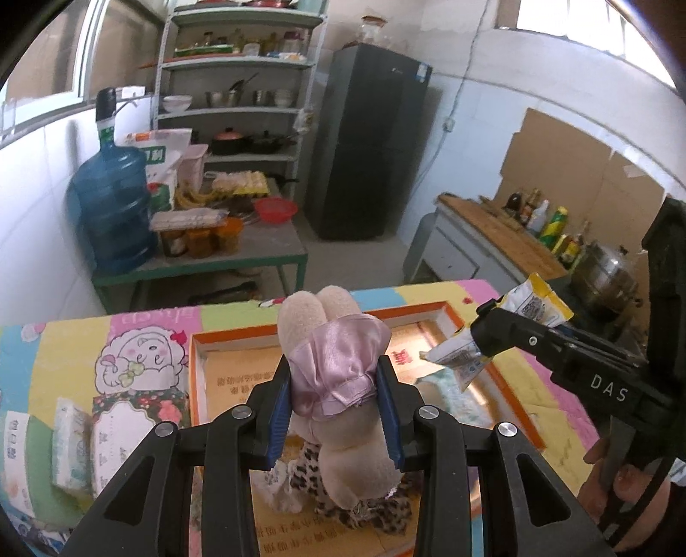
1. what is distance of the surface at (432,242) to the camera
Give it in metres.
around 1.147 m
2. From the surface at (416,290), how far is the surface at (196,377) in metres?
around 0.314 m
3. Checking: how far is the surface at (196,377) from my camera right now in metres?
around 0.197 m
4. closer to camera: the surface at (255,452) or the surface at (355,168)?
the surface at (255,452)
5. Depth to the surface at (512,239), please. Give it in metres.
around 0.875 m
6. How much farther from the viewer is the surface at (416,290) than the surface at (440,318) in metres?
around 0.057 m
